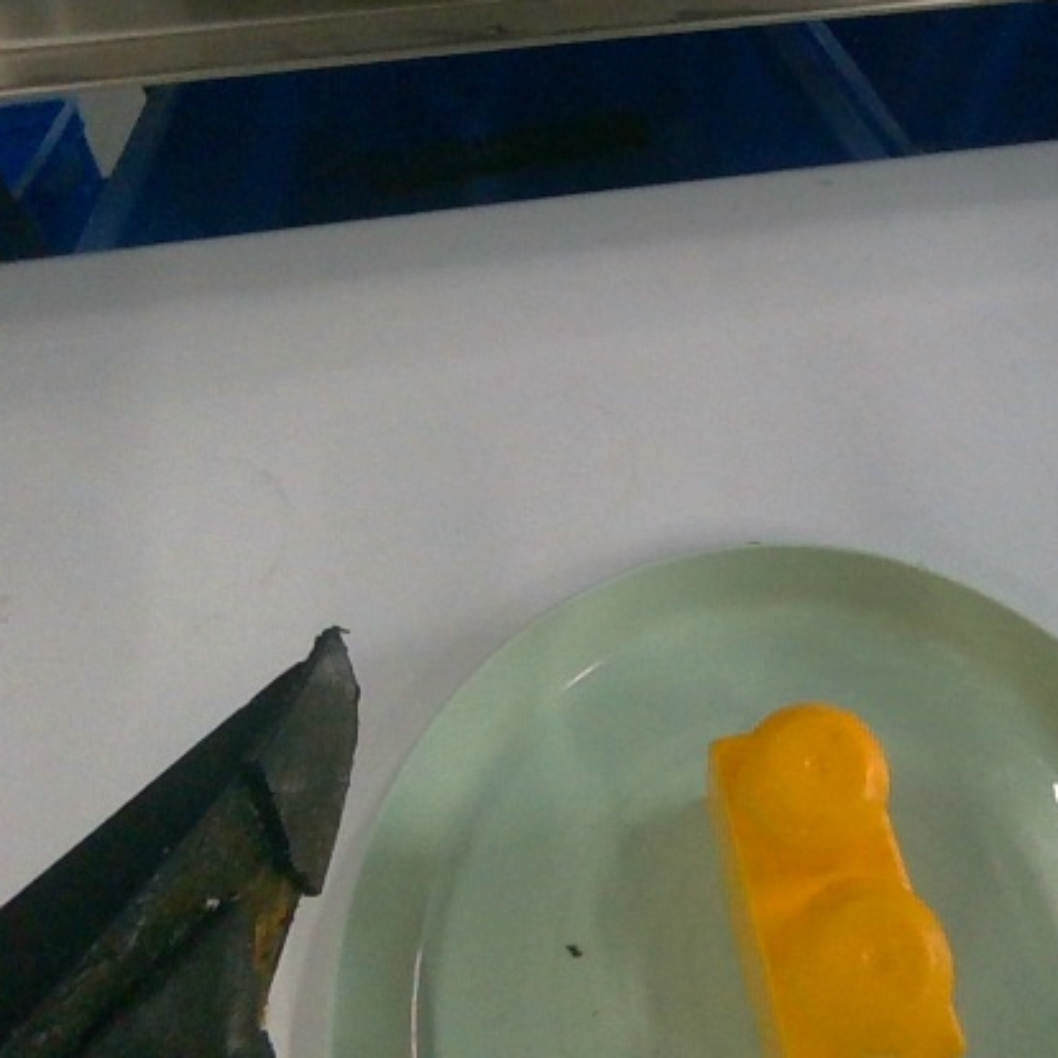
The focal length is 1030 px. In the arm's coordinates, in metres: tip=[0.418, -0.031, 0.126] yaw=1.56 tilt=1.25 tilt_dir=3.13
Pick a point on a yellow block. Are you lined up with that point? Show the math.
Yellow block: at (836, 918)
Going straight down, the gripper lands at: (739, 962)
Gap right in the picture: about 0.016 m
Gap up in the picture: about 0.005 m
Picture right, in the arm's axes = (cos(yaw), sin(yaw)) = (cos(1.56), sin(1.56)) = (0.011, 1.000)
Picture up, in the arm's axes = (-sin(yaw), cos(yaw)) = (-1.000, 0.011)
Move = gap right * picture right + gap up * picture up = 0.016 * (0.011, 1.000) + 0.005 * (-1.000, 0.011) = (-0.005, 0.016) m
Goal = tip + move = (0.418, -0.031) + (-0.005, 0.016) = (0.413, -0.015) m
Distance to move = sqrt((-0.005)^2 + 0.016^2) = 0.017 m
Lined up (within 0.02 m)? 0.017 < 0.02, so yes
